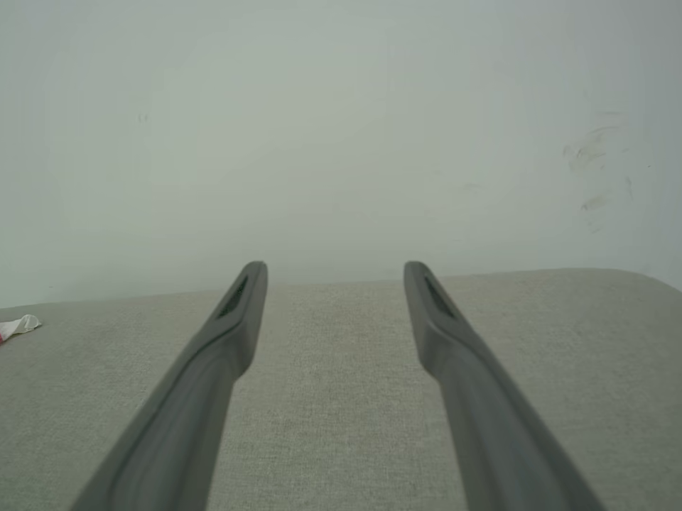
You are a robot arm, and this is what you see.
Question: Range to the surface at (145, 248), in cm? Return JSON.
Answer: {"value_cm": 69.1}

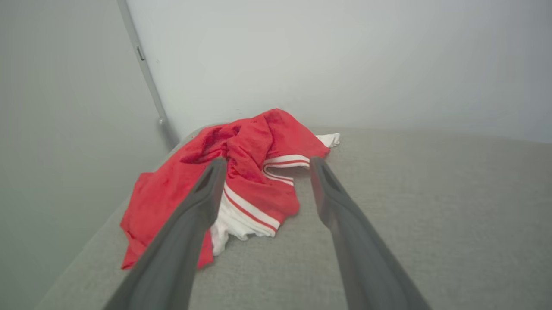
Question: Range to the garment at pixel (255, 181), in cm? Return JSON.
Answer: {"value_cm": 23.4}

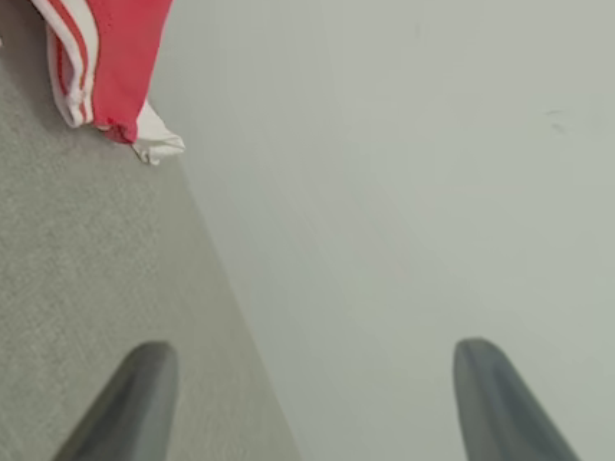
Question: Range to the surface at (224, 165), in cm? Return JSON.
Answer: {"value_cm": 64.5}

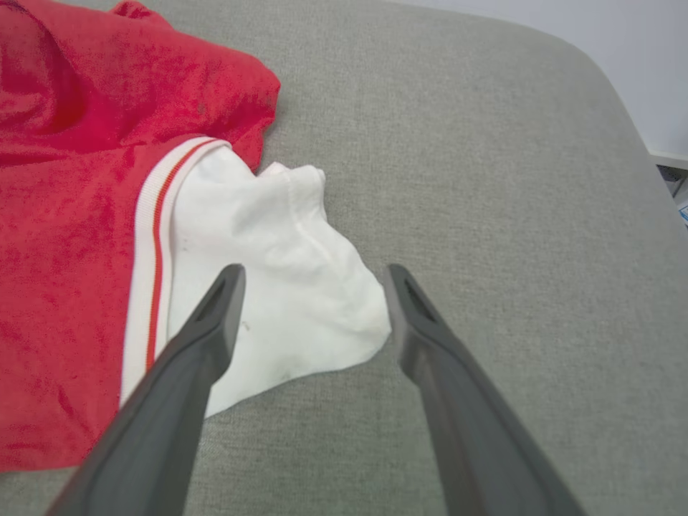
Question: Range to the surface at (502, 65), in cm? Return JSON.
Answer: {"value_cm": 30.5}

